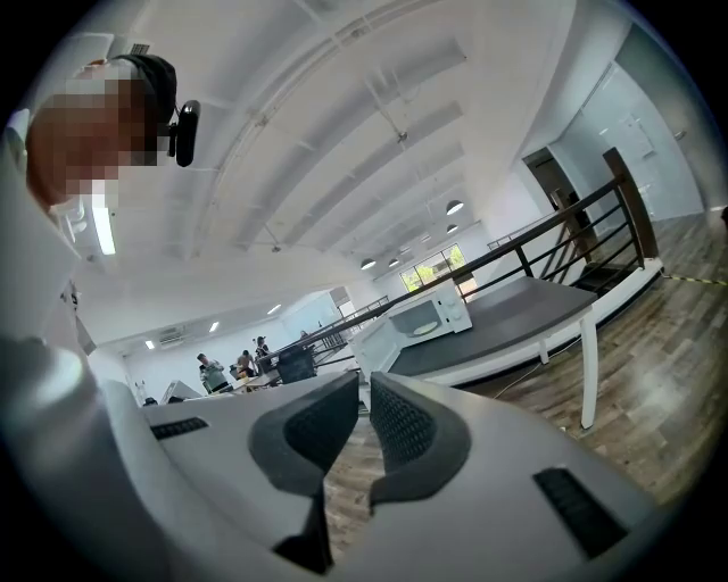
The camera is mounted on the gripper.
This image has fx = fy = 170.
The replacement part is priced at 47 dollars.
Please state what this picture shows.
The picture shows a fisheye view from a gripper with two dark, textured fingertips, facing a white microwave on a table beside a railing in a spacious white room.
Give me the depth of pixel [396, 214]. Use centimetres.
580 cm.
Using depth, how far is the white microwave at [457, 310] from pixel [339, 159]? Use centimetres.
359 cm.
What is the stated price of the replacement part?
47 dollars.
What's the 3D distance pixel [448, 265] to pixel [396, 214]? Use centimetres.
310 cm.
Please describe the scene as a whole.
The scene is a large, bright interior with a white beamed ceiling, pendant lamps and wood-patterned flooring, viewed through a wide-angle lens. A white microwave rests on a dark-topped table next to a dark railing, while the jaws of a gripper occupy the foreground. Several people are visible in the background on the left, and a person with a pixelated face appears at the upper left.
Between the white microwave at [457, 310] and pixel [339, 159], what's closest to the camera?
The white microwave at [457, 310].
